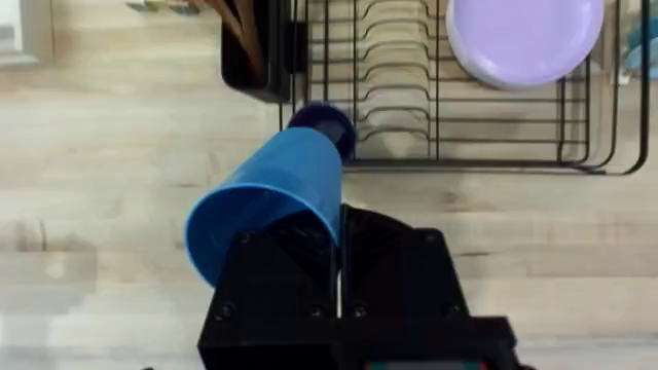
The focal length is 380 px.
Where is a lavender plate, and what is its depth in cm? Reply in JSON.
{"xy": [524, 37], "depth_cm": 45.8}
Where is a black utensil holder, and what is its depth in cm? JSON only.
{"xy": [252, 51], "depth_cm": 41.0}
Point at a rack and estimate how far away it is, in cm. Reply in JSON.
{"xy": [464, 113], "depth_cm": 50.9}
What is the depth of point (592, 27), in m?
0.44
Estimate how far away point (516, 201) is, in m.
0.51
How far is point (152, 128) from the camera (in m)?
0.53
